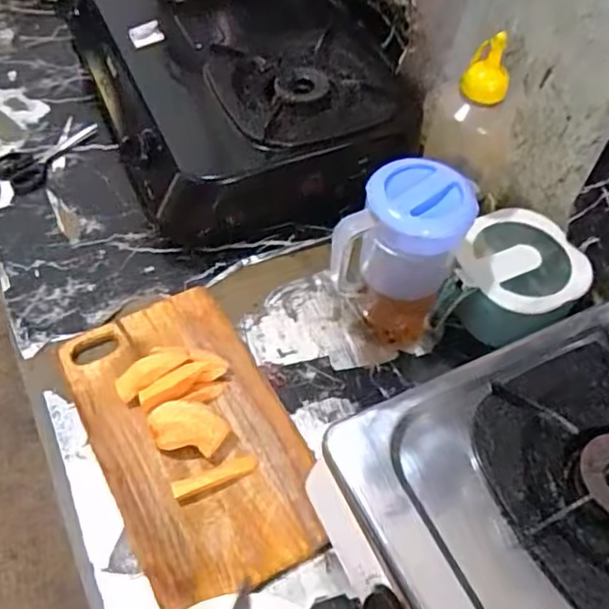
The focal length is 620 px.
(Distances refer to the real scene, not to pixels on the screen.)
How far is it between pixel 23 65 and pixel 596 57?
0.796m

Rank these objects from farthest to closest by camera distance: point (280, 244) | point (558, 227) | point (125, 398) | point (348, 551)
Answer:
point (280, 244) > point (558, 227) > point (125, 398) > point (348, 551)

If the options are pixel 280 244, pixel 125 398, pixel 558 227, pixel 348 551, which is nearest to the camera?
pixel 348 551

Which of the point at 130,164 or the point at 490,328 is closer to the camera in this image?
the point at 490,328

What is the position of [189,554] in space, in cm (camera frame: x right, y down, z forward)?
(-10.1, 22.1, 54.2)

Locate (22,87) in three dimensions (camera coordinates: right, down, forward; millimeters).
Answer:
(-417, -320, 910)

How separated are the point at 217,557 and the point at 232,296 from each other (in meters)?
0.287

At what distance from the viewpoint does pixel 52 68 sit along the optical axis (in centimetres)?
93.1

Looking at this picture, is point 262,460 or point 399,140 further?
point 399,140

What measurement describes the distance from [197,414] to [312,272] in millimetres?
244

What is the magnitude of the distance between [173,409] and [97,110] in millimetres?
499

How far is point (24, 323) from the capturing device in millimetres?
680

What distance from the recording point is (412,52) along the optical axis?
0.781 m

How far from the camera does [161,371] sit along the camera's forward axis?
607 mm

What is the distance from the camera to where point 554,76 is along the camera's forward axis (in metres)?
0.647

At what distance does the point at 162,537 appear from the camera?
551mm

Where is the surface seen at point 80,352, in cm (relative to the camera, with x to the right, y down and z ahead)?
(-24.0, 5.1, 65.7)

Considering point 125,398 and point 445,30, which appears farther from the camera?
point 445,30

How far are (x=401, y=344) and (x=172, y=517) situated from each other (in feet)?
0.981

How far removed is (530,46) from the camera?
66.2 centimetres

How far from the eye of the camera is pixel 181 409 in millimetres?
573

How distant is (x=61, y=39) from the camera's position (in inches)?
38.06

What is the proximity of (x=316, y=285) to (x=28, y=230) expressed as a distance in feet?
1.171
